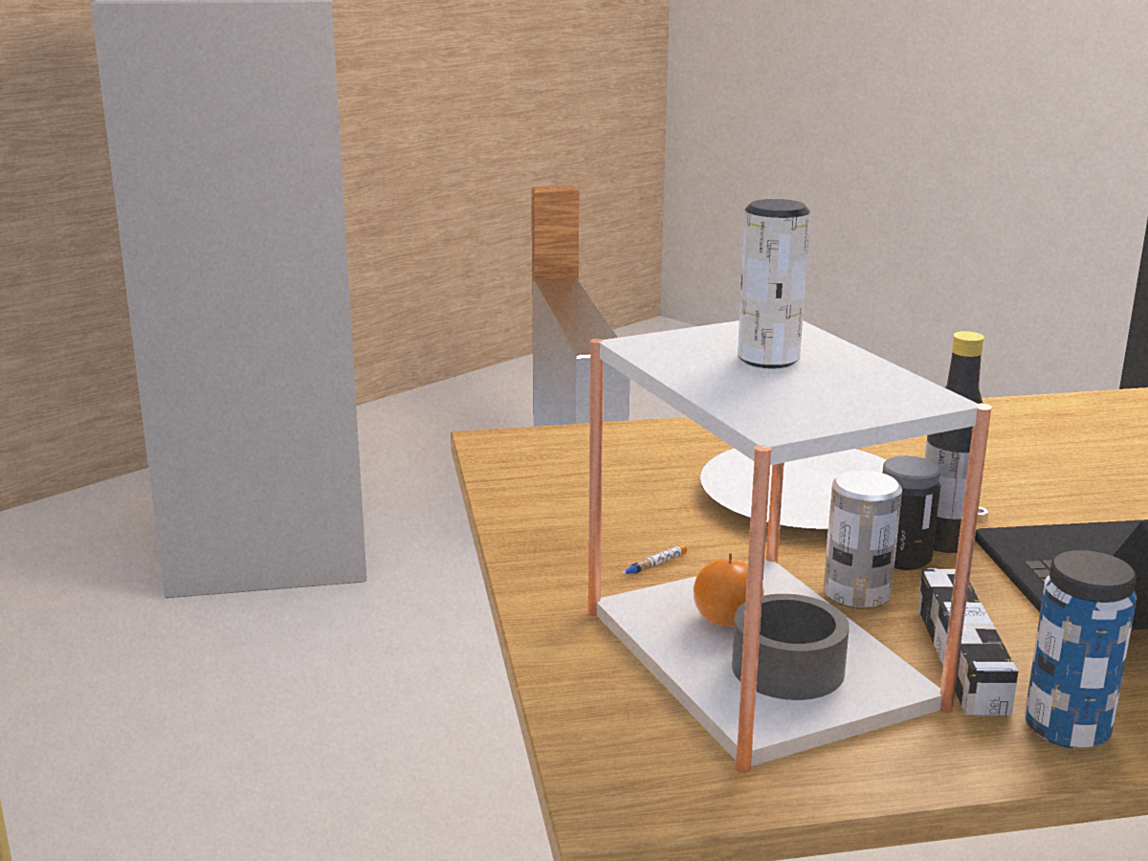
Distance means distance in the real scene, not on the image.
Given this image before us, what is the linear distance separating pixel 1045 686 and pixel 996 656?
0.060 metres

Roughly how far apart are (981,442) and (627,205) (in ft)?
11.823

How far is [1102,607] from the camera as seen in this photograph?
1033 millimetres

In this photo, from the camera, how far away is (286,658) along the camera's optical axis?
265.6 centimetres

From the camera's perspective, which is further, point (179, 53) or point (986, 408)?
point (179, 53)

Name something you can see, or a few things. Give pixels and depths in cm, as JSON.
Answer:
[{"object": "jar", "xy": [915, 509], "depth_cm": 134.2}]

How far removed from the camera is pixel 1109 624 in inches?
40.81

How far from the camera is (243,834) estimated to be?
2158 mm

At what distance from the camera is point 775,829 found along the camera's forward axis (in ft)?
3.254

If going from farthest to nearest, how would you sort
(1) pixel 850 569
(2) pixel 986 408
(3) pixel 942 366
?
(3) pixel 942 366 > (1) pixel 850 569 > (2) pixel 986 408

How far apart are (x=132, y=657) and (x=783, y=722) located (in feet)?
6.222

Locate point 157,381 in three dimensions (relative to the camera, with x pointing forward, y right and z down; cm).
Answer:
(269.8, -84.4, -10.0)

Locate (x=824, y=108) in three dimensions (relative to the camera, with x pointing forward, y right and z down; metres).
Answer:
(4.104, 0.770, -0.991)

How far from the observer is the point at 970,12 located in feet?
12.073

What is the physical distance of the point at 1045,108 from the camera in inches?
141.60

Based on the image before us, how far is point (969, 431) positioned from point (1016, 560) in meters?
0.142

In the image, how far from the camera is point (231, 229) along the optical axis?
2614 mm

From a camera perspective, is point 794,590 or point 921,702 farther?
point 794,590
